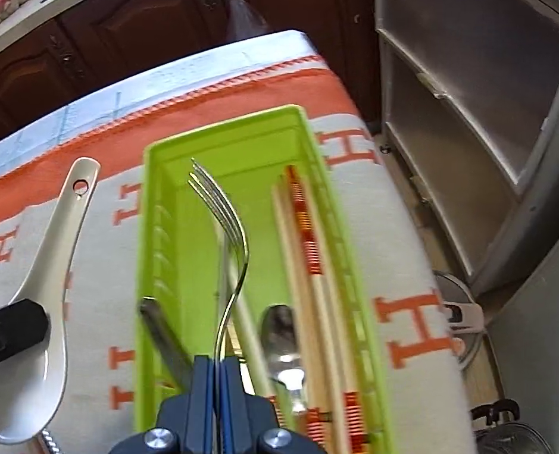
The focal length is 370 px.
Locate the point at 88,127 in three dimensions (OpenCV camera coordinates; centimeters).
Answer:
(-22.4, -12.7, 38.5)

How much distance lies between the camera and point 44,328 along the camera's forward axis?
0.117 metres

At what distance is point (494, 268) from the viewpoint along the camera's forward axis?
0.669 metres

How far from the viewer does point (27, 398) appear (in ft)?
0.351

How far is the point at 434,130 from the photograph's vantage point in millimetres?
778

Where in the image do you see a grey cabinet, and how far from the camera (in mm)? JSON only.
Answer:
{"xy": [470, 99], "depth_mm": 568}

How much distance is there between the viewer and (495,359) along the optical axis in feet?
2.270

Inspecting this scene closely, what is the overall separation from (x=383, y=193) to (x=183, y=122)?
0.666ft

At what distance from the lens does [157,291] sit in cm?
20.4

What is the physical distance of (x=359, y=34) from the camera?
0.884 m

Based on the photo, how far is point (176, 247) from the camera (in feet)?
0.816

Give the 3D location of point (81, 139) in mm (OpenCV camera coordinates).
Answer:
(-222, -108, 367)

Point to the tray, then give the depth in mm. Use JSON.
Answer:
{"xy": [160, 194], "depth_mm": 248}

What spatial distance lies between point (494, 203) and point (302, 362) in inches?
23.61

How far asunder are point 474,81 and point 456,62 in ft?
0.185

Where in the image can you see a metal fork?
(228, 242)

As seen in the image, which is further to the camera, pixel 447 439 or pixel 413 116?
pixel 413 116

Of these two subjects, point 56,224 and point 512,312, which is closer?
point 56,224

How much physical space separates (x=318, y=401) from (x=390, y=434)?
5.1cm

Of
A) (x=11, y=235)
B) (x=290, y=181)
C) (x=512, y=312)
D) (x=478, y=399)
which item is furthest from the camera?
(x=478, y=399)
